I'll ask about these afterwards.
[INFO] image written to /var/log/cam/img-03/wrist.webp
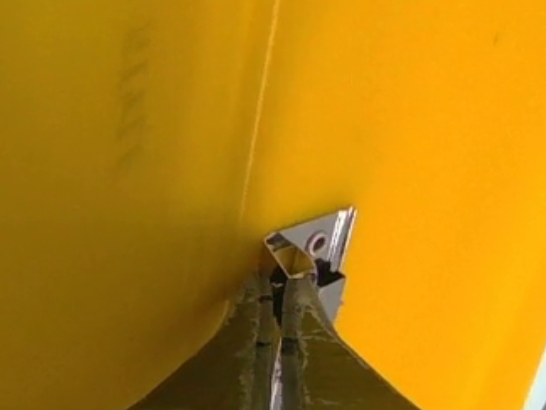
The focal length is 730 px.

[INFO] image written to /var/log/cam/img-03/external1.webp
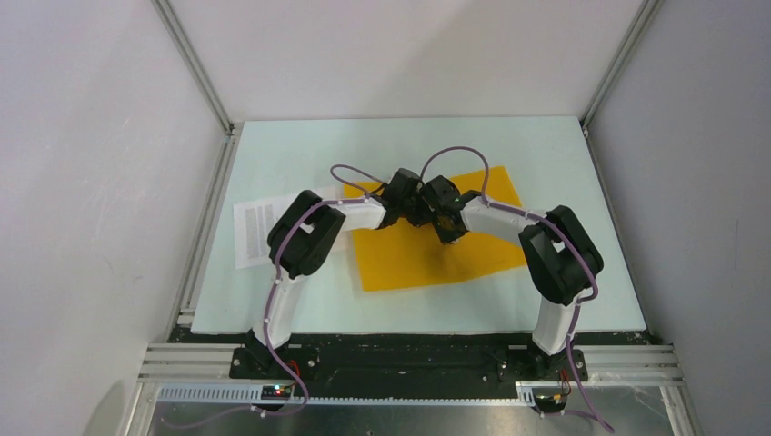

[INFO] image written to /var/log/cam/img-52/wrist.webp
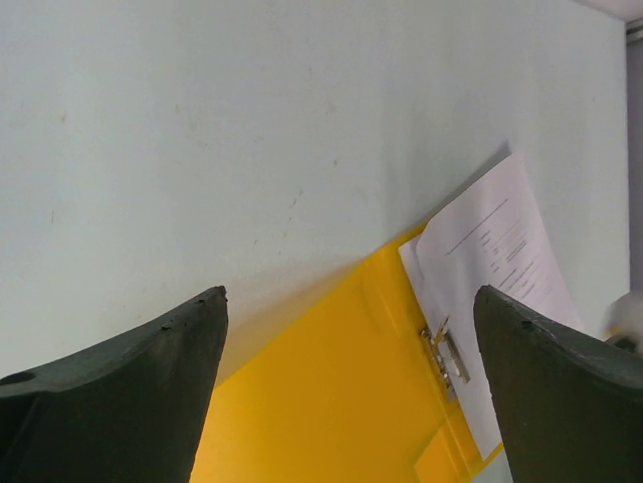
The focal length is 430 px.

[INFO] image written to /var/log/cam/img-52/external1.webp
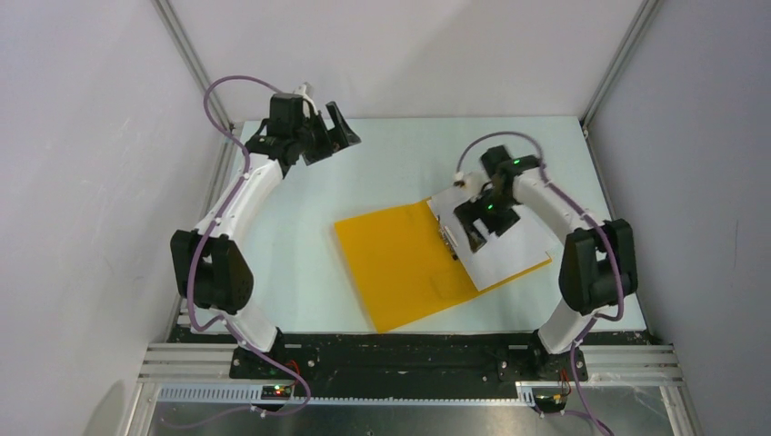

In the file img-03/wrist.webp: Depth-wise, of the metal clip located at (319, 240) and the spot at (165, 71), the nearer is the spot at (165, 71).
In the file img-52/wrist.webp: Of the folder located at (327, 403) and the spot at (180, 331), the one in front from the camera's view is the spot at (180, 331).
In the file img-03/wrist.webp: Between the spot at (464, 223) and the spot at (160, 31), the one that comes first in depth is the spot at (160, 31).
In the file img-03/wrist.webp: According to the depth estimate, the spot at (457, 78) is 17.2 cm from the camera.
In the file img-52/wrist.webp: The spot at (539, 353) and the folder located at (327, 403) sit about 33.8 cm from each other.
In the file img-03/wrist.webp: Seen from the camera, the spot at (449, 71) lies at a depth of 16.8 cm.
